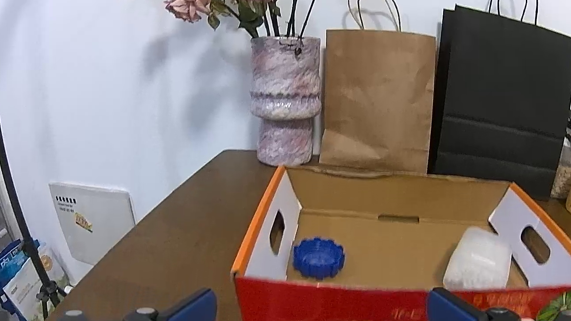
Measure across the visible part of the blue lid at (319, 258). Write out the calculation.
Real span: about 5.4 cm
Endpoints: (293, 258), (344, 258)
Span in pixels = 344 - 293 = 51 px
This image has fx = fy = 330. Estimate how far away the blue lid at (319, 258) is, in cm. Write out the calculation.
Depth = focal length * real span / span in pixels = 330 * 5.4 / 51 = 34.9 cm
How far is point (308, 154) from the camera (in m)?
0.639
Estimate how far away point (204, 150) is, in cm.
76.1
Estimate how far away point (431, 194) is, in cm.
44.3
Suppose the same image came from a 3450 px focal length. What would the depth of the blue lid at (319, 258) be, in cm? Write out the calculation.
Depth = focal length * real span / span in pixels = 3450 * 5.4 / 51 = 365.3 cm
